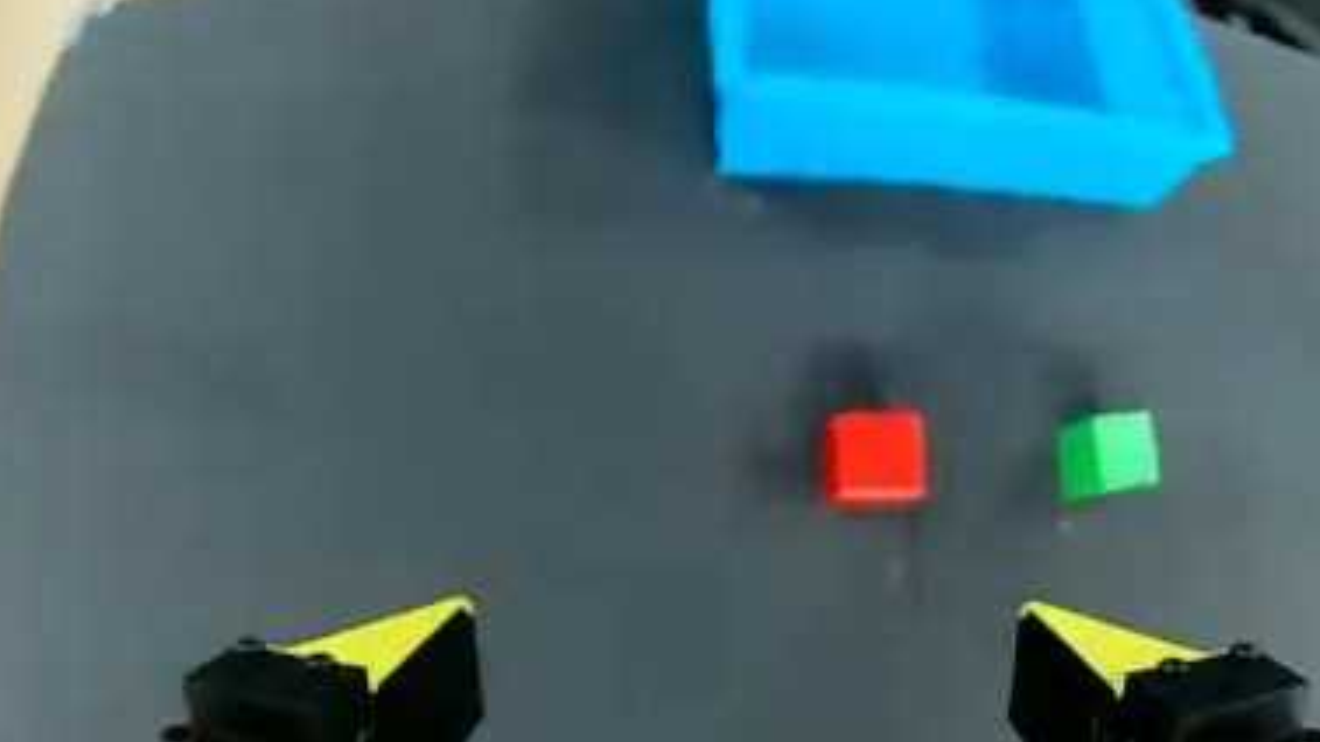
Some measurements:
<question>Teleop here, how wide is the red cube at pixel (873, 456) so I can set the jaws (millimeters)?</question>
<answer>38 millimeters</answer>
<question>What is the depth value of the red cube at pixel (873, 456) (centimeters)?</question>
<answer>25.2 centimeters</answer>
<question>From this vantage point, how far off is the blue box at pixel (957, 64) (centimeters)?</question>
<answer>34.5 centimeters</answer>
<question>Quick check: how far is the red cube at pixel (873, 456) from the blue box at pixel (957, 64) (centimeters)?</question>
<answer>21.2 centimeters</answer>
